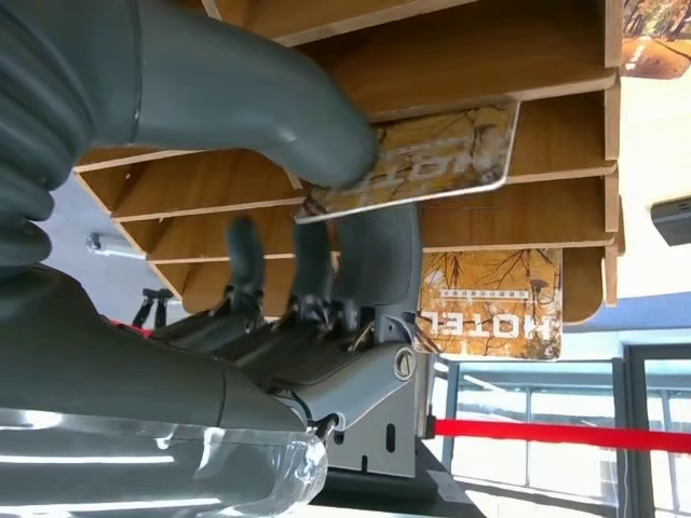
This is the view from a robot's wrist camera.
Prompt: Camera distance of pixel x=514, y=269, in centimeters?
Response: 15.5

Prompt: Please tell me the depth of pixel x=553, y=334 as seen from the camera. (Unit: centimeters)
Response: 14.9

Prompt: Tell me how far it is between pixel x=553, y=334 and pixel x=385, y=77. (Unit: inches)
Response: 3.8

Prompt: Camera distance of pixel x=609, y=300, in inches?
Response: 5.9

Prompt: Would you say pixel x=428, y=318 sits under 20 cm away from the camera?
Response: Yes

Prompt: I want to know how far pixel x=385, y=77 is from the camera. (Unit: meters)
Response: 0.124

